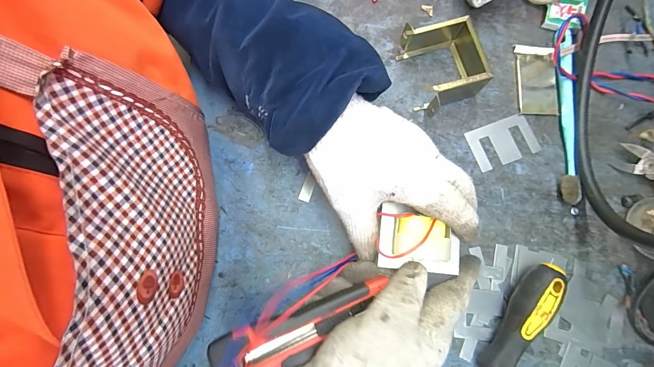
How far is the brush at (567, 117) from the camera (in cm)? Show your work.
Opposite edges: (565, 33), (575, 205)
Real size parallel to the image plane ≈ 17.4 cm
Size in the image = √((575 - 565)² + (205 - 33)²) = 172 px
Focal length ≈ 320 px
Distance = focal length × real size / size in the image = 320 × 17.4 / 172 = 32.4 cm
